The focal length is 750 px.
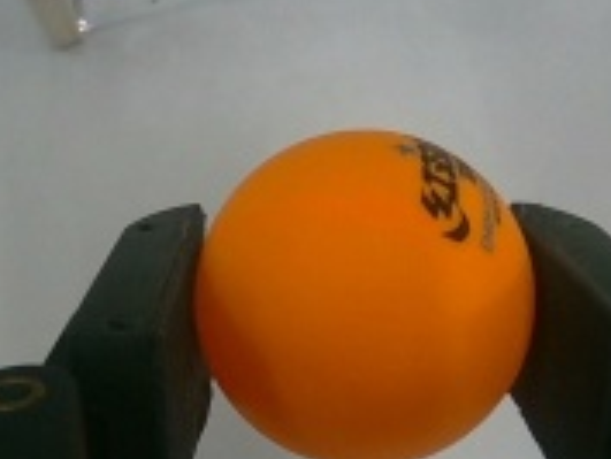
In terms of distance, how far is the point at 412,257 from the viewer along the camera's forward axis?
0.275 feet

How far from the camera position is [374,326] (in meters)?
0.083

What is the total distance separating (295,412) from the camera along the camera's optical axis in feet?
0.286

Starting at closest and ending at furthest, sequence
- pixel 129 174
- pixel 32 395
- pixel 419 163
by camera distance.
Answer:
pixel 32 395 < pixel 419 163 < pixel 129 174

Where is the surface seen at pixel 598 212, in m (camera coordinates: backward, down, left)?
(-0.220, -0.005, -0.086)

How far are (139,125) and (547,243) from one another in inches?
6.48

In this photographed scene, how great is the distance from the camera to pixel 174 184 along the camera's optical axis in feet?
0.752

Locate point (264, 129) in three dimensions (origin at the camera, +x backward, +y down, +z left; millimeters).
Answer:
(-231, -30, 13)

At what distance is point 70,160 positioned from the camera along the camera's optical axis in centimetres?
23.3

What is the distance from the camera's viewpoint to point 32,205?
0.757 ft

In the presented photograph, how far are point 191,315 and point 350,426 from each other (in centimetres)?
2.3

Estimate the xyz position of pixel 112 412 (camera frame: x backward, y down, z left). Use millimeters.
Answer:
(-75, 19, 20)

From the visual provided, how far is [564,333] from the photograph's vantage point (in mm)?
87

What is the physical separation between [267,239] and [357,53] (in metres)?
0.158

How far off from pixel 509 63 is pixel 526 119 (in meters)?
0.018

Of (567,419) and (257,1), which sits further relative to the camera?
(257,1)

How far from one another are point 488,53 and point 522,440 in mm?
115

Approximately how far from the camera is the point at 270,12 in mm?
238

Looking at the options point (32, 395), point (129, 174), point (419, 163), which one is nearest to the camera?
point (32, 395)

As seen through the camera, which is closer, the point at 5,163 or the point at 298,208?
the point at 298,208

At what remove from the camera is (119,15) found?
0.789 feet
